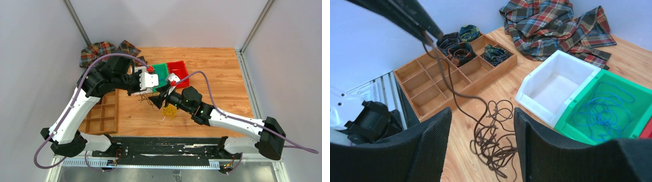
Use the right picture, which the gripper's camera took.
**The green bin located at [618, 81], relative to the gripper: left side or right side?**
right

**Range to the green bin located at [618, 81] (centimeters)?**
36.5

